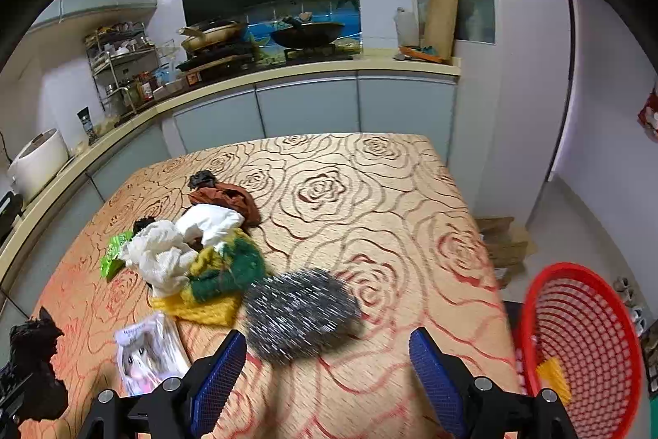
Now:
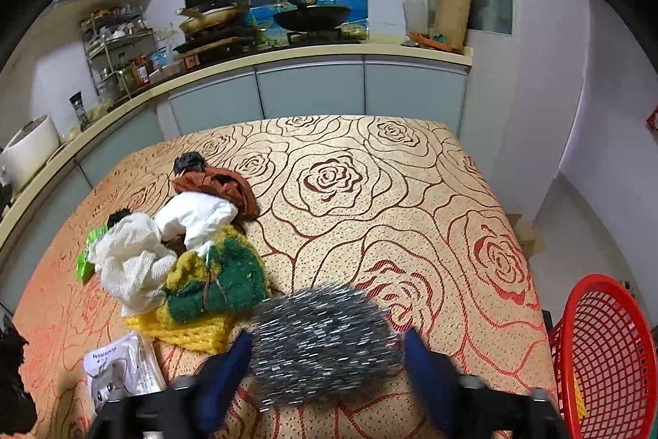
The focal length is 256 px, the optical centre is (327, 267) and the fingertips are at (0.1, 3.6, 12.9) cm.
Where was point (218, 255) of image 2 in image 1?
[230, 251]
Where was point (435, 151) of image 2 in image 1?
[412, 162]
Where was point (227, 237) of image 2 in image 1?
[237, 237]
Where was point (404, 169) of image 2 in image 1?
[383, 180]
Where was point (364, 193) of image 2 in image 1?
[346, 202]
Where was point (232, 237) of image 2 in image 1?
[241, 236]
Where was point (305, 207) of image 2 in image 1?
[298, 215]
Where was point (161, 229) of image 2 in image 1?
[183, 233]
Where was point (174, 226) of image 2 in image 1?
[193, 230]
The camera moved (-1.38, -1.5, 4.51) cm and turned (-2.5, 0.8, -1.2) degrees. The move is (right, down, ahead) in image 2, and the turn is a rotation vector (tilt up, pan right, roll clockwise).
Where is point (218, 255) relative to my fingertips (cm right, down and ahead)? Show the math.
Match in image 1: (230, 251)
Lens distortion: too large to triangulate
Estimated depth ≈ 13.5 cm
Right of the camera ≈ -6.2 cm
Down from the camera ≈ -0.7 cm
From the fingertips = (right, down, depth) − fingertips = (-6.2, -0.7, 13.5) − (0.1, 3.6, 12.9) = (-6.3, -4.3, 0.6) cm
If I closed now, would that point be between the fingertips? no
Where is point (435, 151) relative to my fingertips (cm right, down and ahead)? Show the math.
Match in image 1: (412, 162)
Lens distortion: too large to triangulate
Estimated depth ≈ 26.2 cm
Right of the camera ≈ 12.7 cm
Down from the camera ≈ -13.8 cm
From the fingertips = (right, down, depth) − fingertips = (12.7, -13.8, 26.2) − (0.1, 3.6, 12.9) = (12.6, -17.4, 13.3) cm
If I closed now, would that point be between the fingertips? no
